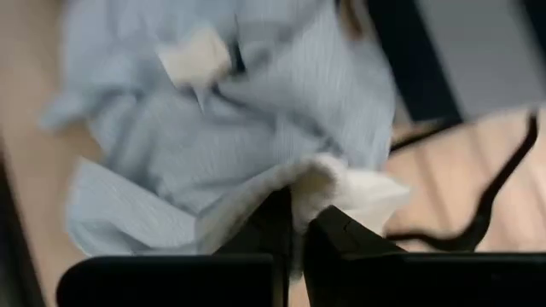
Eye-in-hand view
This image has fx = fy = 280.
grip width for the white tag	4.6cm
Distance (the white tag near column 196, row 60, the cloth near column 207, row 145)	6.3cm
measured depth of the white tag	20.0cm
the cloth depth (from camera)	19.0cm
